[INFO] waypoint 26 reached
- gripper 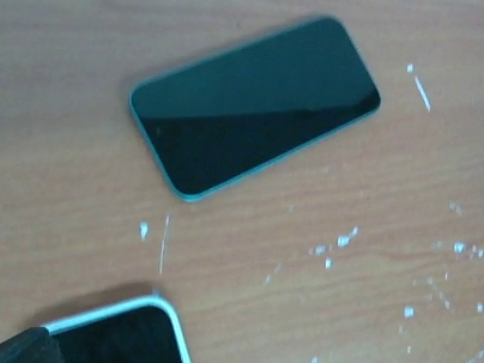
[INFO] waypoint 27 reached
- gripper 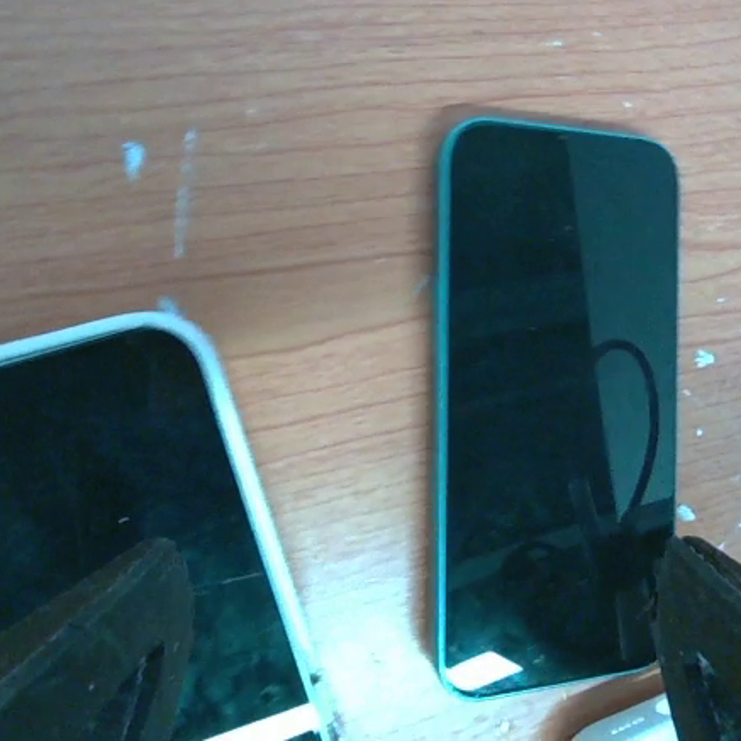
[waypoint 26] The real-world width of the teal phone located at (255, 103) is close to 7 cm.
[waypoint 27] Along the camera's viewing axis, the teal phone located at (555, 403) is 17 cm out.
